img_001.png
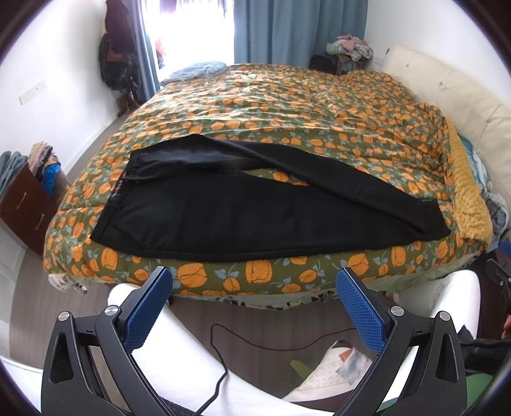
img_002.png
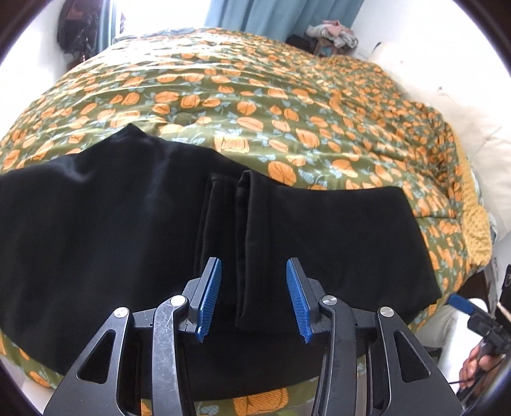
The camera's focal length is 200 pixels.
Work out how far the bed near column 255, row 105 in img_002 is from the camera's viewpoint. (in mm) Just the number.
330
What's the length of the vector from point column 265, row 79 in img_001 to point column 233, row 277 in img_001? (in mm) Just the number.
1412
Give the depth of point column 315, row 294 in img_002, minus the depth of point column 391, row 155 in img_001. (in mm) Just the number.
-582
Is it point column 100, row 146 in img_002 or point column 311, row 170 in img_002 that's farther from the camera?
point column 311, row 170 in img_002
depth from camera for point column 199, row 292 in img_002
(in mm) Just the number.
83
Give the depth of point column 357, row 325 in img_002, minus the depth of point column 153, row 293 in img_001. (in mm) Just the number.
-31
